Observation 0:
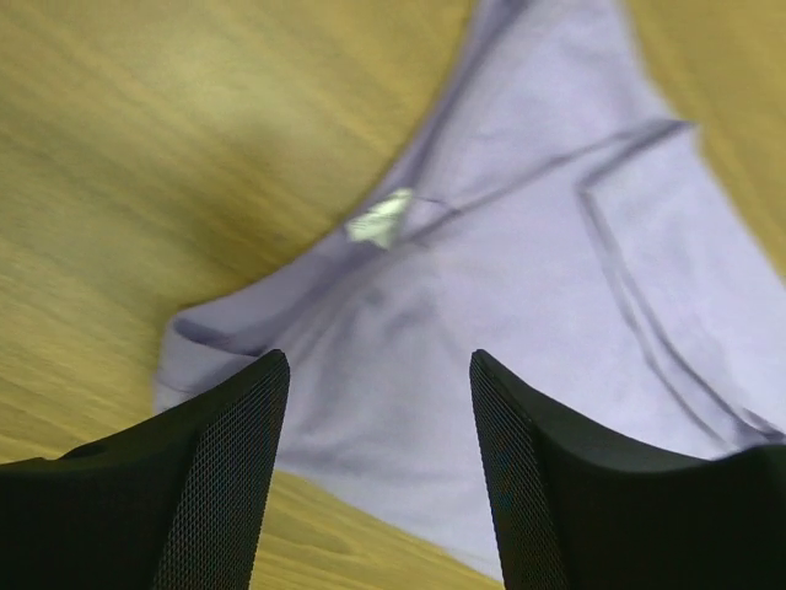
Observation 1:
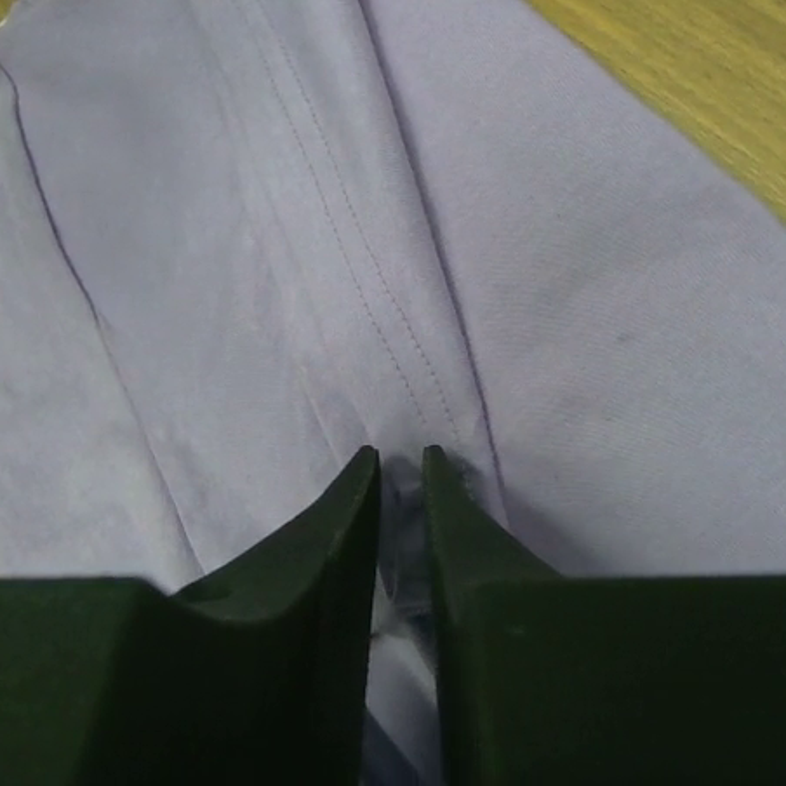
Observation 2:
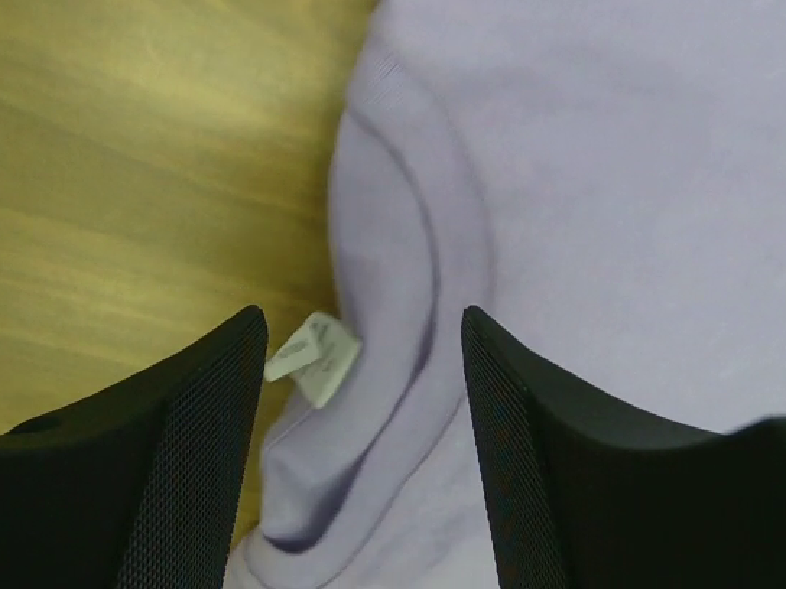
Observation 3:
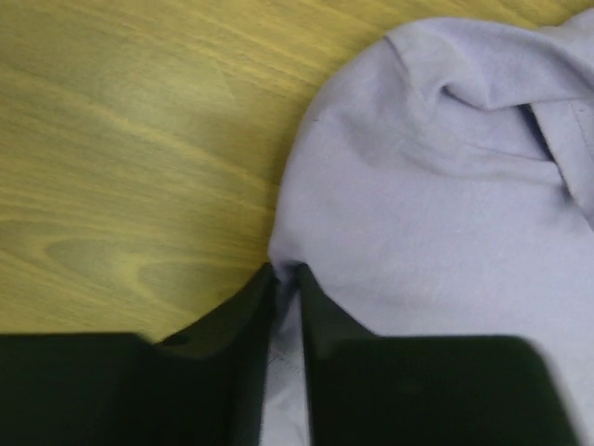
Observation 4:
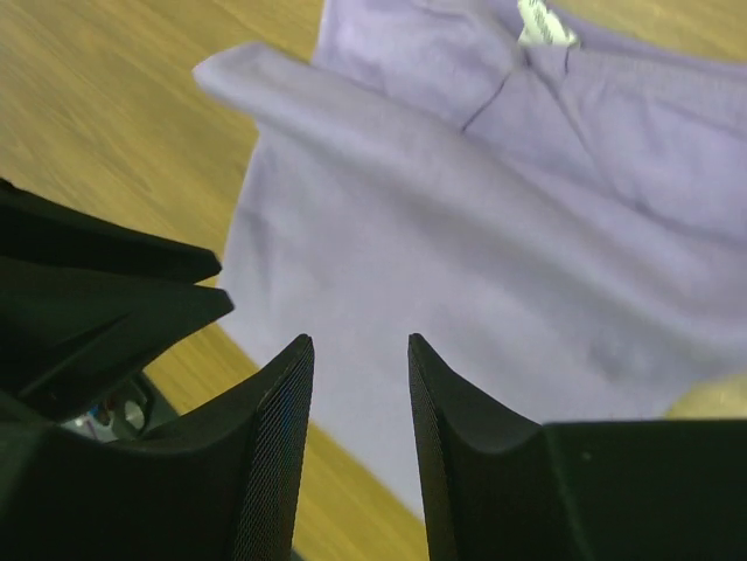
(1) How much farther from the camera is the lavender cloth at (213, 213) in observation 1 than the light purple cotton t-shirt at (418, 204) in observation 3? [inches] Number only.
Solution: 1.4
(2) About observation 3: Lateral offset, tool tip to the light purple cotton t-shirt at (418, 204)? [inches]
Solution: 2.2 to the right
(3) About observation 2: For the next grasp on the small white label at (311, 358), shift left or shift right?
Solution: left
